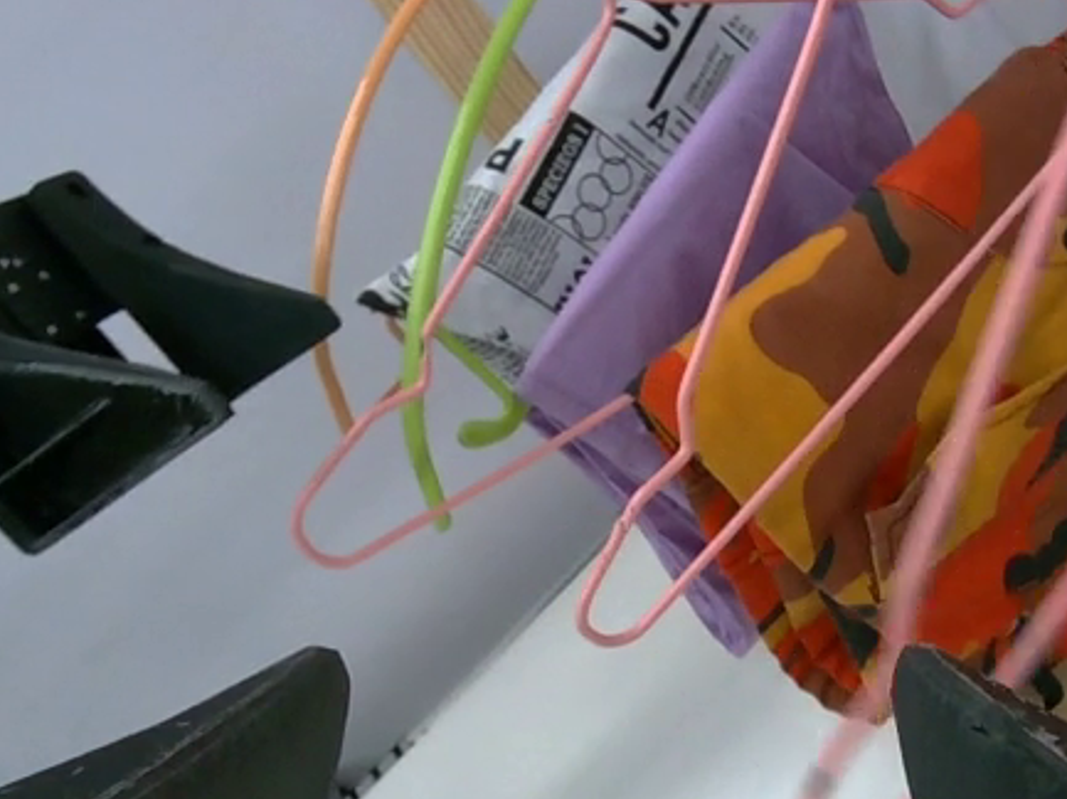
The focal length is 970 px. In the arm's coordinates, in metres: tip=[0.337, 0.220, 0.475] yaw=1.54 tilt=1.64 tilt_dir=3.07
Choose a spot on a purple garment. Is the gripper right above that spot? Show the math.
Purple garment: at (644, 297)
Spot straight below the gripper: below the image
Error right in the image ≈ -0.049 m
Error up in the image ≈ 0.288 m
Image right, in the arm's axes = (cos(yaw), sin(yaw)) = (cos(1.54), sin(1.54)) = (0.031, 1.000)
Image up, in the arm's axes = (-sin(yaw), cos(yaw)) = (-1.000, 0.031)
Move = error right · image right + error up · image up = -0.049 · (0.031, 1.000) + 0.288 · (-1.000, 0.031) = (-0.290, -0.040) m
Target = tip + move = (0.337, 0.220) + (-0.290, -0.040) = (0.047, 0.180) m
Length of the move = √((-0.290)² + (-0.040)²) = 0.293 m
Lined up (within 0.02 m)? 0.293 ≥ 0.02, so no
